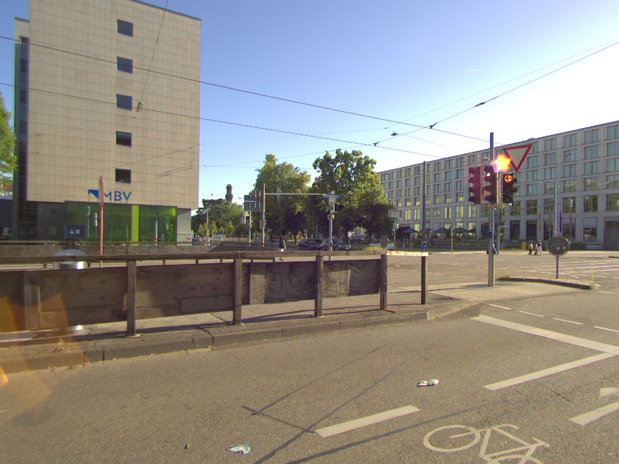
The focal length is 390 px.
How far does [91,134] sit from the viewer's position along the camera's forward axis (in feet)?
114

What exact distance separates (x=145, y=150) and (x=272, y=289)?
35.3 m

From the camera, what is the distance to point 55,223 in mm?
33832

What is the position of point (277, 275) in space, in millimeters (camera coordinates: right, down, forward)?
(-510, 665, 6179)

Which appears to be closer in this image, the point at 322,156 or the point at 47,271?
the point at 47,271

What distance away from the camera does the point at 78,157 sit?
3436cm

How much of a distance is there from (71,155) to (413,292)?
34876 millimetres

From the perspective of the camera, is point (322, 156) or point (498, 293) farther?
point (322, 156)

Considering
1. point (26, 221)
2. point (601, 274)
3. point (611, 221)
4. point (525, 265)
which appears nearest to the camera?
point (601, 274)

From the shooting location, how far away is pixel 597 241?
2827 inches

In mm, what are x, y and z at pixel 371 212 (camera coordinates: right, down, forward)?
(9800, -2997, 60758)

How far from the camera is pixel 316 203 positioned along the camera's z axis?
70.3 m

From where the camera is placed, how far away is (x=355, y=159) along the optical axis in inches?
2691

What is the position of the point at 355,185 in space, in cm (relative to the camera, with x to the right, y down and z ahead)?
(820, -802, 6848)

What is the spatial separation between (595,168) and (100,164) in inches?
3259

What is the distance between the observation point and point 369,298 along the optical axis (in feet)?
27.4

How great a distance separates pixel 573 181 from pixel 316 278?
87.9m

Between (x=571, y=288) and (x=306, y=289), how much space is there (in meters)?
8.56

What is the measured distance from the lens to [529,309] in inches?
309

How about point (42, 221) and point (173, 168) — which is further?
point (173, 168)

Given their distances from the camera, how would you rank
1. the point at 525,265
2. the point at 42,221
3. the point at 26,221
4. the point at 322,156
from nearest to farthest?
the point at 525,265 → the point at 42,221 → the point at 26,221 → the point at 322,156

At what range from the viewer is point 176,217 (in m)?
38.8

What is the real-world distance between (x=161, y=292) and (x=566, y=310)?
300 inches
